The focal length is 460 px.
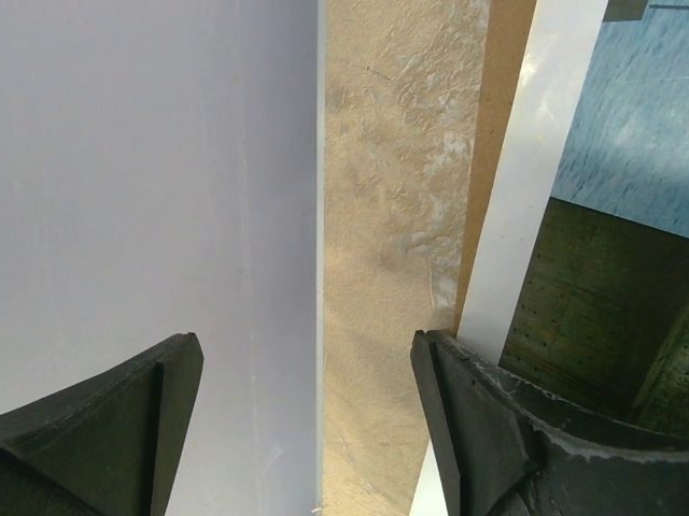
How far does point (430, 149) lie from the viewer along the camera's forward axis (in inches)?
5.31

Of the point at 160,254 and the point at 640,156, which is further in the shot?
the point at 160,254

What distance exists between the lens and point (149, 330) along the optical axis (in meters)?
0.191

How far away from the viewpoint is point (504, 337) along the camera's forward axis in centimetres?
13.1

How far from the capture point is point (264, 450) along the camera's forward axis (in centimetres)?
26.2

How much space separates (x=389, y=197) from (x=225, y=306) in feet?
0.342

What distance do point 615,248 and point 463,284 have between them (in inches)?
1.68

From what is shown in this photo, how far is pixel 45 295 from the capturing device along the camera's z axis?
0.519 feet

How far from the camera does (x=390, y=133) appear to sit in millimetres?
144

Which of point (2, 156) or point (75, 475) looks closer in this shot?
point (75, 475)

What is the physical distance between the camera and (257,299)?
0.224 m

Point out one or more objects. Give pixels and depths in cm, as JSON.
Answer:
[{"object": "grey side wall", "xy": [87, 215], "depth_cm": 16.1}]

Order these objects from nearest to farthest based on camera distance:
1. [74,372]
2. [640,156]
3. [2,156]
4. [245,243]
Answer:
[640,156] → [2,156] → [74,372] → [245,243]

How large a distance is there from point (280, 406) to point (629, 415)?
182mm

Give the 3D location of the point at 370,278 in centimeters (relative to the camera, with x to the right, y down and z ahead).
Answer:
(0.9, 0.7, 16.4)

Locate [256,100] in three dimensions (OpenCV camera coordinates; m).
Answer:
(-0.036, -0.064, 0.188)

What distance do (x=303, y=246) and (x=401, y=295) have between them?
7.7cm

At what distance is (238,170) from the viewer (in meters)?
0.197
